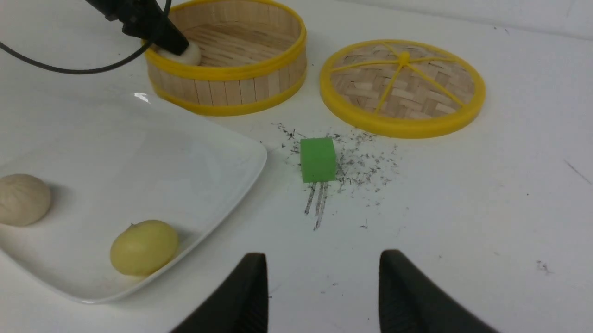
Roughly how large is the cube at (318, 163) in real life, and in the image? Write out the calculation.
Real size ≈ 4.7 cm
Endpoints: (317, 138), (319, 181)
Size in pixels = √((319 - 317)² + (181 - 138)²) = 43 px
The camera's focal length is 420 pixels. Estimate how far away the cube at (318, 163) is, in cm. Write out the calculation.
Depth = focal length · real size / size in pixels = 420 · 4.7 / 43 = 45.9 cm
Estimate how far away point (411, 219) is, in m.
0.417
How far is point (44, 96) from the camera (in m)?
0.561
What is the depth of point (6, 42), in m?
0.670
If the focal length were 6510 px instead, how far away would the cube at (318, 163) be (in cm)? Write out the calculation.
Depth = focal length · real size / size in pixels = 6510 · 4.7 / 43 = 711.6 cm
